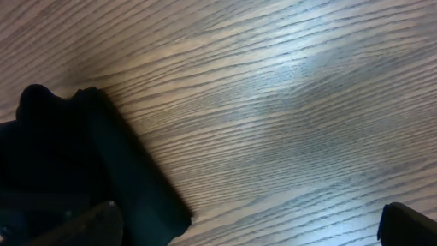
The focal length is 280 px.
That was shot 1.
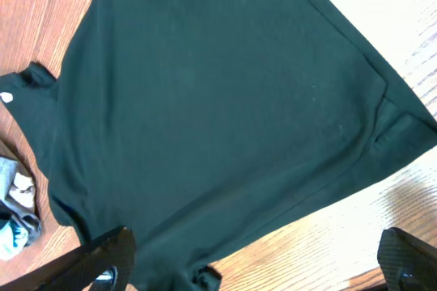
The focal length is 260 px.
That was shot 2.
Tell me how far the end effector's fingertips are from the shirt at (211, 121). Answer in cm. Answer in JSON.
{"answer_cm": 25.6}
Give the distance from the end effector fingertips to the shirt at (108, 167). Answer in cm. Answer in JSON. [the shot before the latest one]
{"answer_cm": 22.1}
